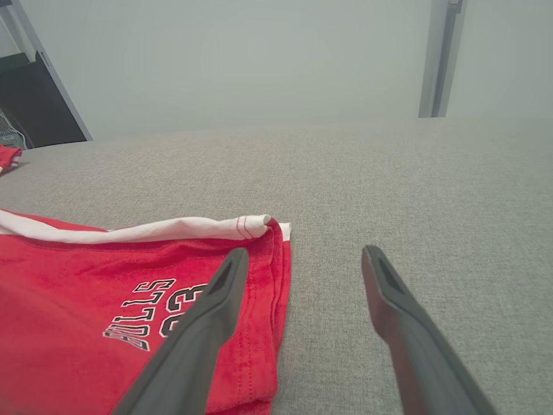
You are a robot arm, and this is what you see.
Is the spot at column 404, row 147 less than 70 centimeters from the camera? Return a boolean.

True

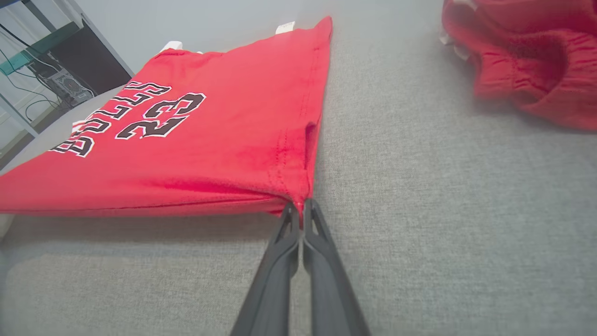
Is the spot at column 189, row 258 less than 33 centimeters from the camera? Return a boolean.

True

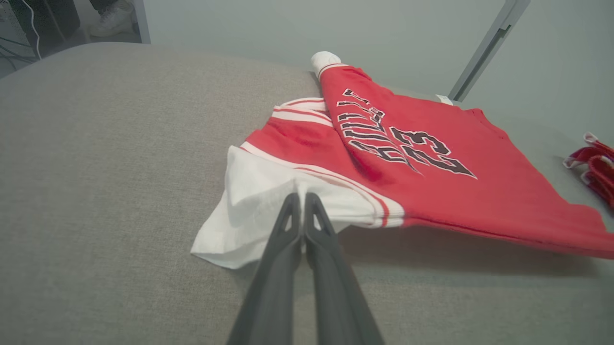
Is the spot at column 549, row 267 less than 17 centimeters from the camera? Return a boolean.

False

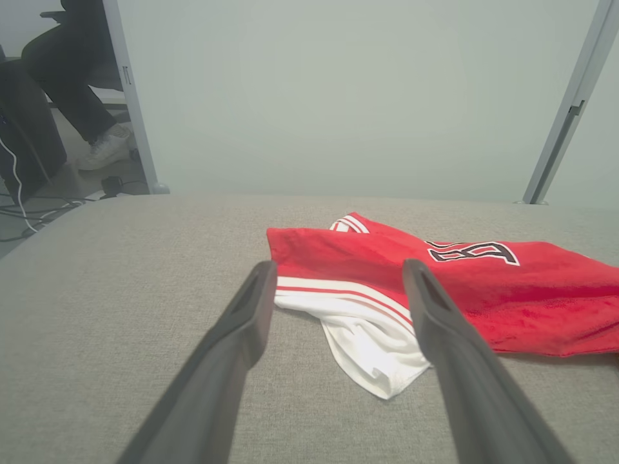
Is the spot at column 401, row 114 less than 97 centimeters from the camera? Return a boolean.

True

